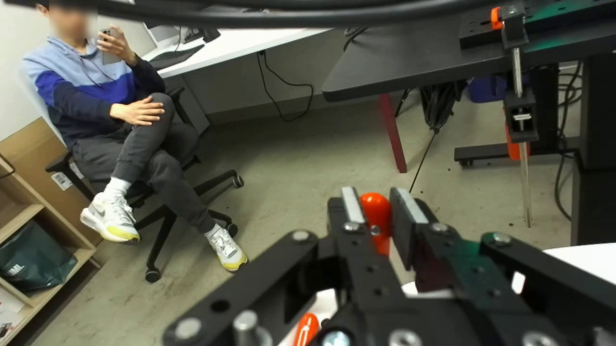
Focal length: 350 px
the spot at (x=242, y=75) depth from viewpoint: 2.66 metres
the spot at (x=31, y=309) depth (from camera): 1.64 metres
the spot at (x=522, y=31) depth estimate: 0.29 metres
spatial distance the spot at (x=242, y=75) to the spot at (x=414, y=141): 1.43 metres
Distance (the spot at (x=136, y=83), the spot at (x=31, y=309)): 1.16 metres
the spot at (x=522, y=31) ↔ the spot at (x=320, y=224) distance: 1.37 metres
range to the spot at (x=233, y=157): 2.50 metres
